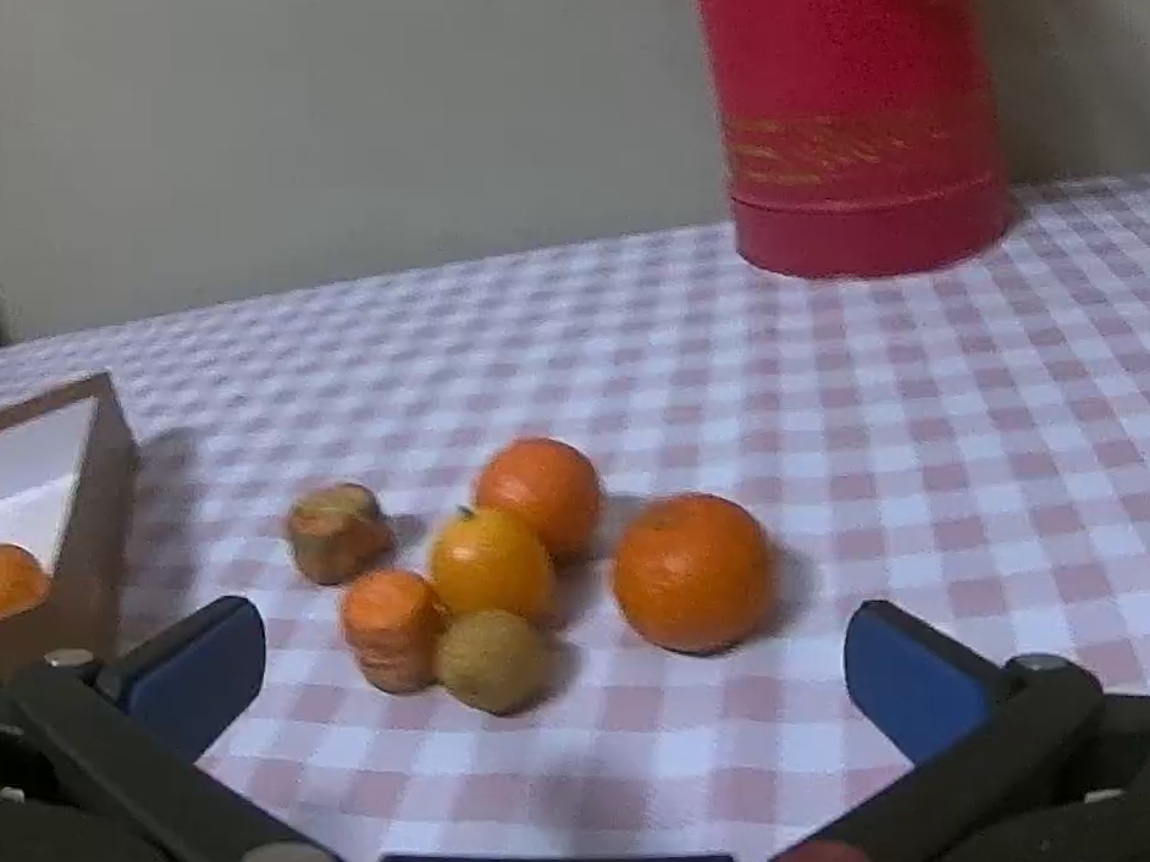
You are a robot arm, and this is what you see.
Prompt: Which way would a fan aimed from the small tan fruit at pixel (493, 659) at the larger orange at pixel (692, 572) push the air, right or left as seen by the camera?
Response: Right.

Prompt: Horizontally in the camera view, the space between the larger orange at pixel (692, 572) and the small tan fruit at pixel (493, 659) lies on which side of the small tan fruit at pixel (493, 659), left or right?
Response: Right.

